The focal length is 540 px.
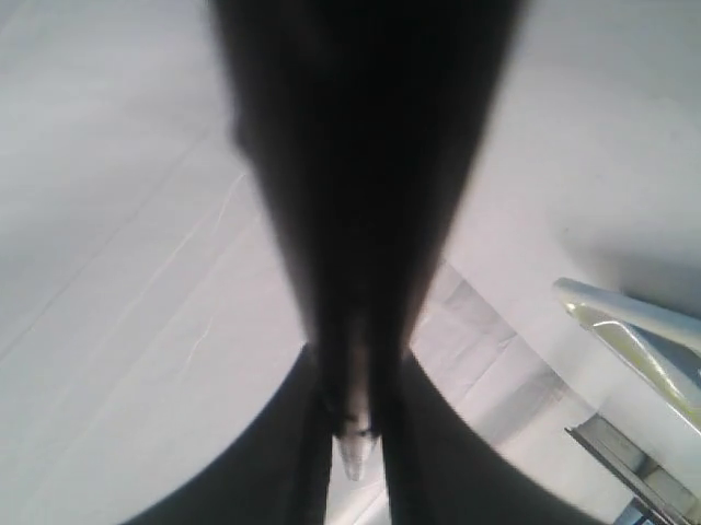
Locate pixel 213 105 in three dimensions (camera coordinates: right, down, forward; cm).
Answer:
(-12.1, -11.8, 47.9)

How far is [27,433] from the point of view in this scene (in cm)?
53.3

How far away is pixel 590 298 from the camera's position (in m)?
0.15

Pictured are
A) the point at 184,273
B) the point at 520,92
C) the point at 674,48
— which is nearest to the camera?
the point at 674,48

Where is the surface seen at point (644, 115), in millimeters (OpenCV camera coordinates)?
(44, -18, 81)

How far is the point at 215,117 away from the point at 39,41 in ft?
0.47

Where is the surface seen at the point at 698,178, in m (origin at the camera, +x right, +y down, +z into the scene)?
(0.054, -0.009, 0.084)

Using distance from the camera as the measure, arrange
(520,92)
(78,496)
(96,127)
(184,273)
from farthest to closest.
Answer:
(78,496) > (184,273) > (96,127) > (520,92)

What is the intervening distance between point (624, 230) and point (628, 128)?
4.5cm

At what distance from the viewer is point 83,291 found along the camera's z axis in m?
0.49

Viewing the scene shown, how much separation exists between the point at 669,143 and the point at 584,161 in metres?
0.03

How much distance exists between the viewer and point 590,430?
95.8 cm

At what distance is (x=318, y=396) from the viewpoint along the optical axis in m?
0.09

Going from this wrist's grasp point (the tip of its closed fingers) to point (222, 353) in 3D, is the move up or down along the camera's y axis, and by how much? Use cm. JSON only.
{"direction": "down", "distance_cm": 9.9}

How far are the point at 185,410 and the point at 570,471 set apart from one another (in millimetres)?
1088

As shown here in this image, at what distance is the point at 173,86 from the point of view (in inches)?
17.92

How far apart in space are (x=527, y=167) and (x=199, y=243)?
43.9 centimetres

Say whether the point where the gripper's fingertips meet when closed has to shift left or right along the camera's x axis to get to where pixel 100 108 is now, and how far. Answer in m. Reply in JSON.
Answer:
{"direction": "left", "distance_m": 0.200}

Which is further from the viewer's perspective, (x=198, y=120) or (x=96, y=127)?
(x=198, y=120)

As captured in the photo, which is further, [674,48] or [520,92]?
[520,92]

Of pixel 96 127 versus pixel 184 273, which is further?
pixel 184 273

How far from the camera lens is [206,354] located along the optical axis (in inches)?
23.52

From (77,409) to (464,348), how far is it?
1.794 feet

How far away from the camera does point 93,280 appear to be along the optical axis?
49.6 cm

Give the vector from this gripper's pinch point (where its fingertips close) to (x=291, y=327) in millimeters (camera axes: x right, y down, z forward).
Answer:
(-70, 76, 526)

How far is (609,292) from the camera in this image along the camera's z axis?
0.474 feet

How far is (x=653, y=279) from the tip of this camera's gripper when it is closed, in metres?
0.08
